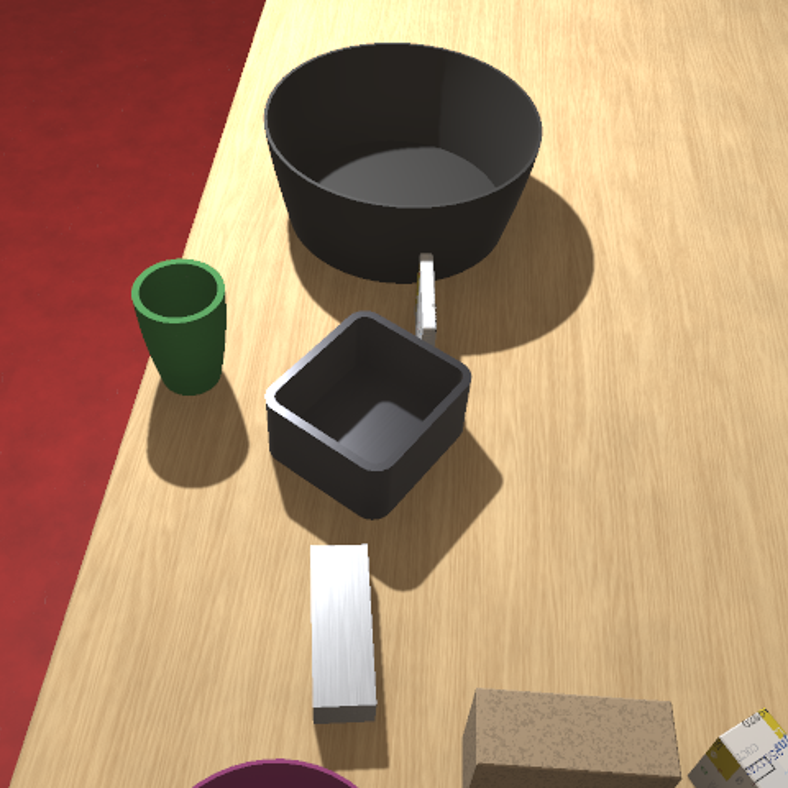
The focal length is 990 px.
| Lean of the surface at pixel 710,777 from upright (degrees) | 0 degrees |
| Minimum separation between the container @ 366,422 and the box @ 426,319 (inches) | 0.2 inches |
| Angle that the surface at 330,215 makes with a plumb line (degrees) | 10 degrees |
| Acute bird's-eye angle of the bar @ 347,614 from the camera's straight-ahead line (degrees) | 7 degrees |
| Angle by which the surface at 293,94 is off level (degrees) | 82 degrees |
